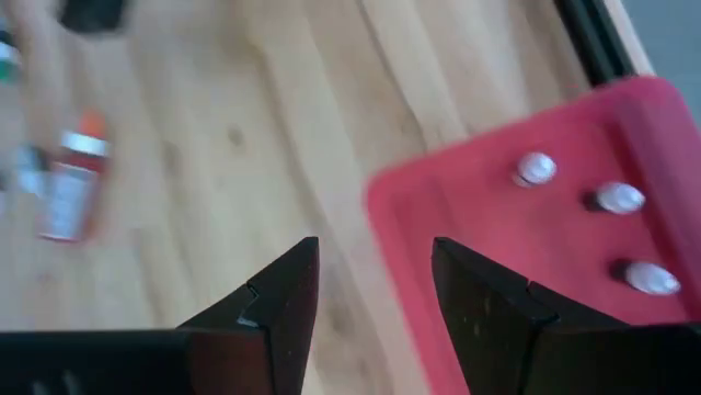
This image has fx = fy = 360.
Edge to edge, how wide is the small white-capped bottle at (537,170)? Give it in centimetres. about 2.4 cm
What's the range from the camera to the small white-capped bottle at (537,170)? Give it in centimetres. about 22.6 cm
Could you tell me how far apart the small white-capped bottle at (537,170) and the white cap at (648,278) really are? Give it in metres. about 0.092 m
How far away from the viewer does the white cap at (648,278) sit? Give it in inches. about 8.4 in
